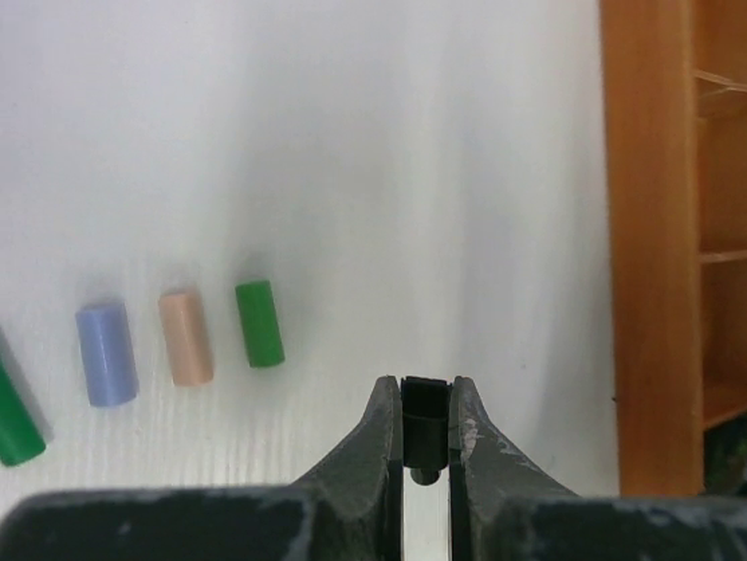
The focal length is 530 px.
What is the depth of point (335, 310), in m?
0.204
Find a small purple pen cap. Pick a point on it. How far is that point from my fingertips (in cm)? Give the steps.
Where the fingertips would meet: pixel (428, 389), depth: about 14.9 cm
Small purple pen cap: pixel (102, 322), depth: about 15.8 cm
Ahead = object depth - fingertip depth = 15.8 - 14.9 = 0.9 cm
Right of the fingertips: about -10.0 cm
Down from the fingertips: about -1.9 cm
Distance = sqrt(ahead^2 + right^2 + down^2) = sqrt(0.9^2 + (-10.0)^2 + (-1.9)^2) = 10.2 cm
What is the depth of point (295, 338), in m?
0.197
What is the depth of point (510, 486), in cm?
7.6
